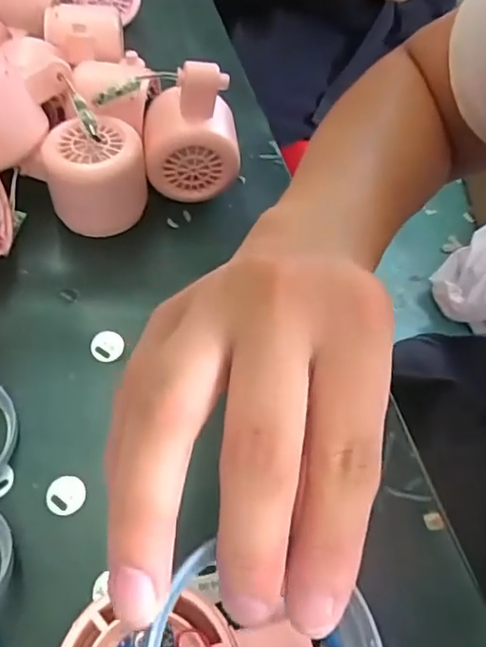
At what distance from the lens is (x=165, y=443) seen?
120mm

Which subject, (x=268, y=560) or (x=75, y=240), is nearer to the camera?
(x=268, y=560)

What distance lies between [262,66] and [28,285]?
0.490 metres

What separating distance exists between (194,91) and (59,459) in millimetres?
208

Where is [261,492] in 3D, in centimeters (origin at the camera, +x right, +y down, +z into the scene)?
(0.4, 3.6, 12.5)

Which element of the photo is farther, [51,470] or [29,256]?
[29,256]

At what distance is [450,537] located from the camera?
0.834 ft

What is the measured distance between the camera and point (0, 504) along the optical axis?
0.242 m

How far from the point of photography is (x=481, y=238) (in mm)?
1243

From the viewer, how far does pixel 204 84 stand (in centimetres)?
30.1

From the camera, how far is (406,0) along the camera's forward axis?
597 mm

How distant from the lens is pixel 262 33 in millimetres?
651

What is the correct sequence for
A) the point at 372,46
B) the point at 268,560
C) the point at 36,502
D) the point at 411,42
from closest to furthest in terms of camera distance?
the point at 268,560
the point at 36,502
the point at 411,42
the point at 372,46

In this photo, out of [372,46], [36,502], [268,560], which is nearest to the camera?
[268,560]

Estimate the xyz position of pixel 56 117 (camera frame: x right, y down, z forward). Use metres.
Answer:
(-0.125, -0.138, 0.352)

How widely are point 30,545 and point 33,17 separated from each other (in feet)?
1.216

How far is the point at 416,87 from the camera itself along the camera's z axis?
30.2 cm

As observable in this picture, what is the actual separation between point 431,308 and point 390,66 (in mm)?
1003

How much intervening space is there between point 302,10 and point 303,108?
0.371 ft

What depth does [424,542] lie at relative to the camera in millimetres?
255

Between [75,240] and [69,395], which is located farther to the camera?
[75,240]

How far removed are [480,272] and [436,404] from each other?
100.3 cm

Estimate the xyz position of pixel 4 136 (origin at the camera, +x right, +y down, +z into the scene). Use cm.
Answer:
(-13.8, -10.8, 30.3)
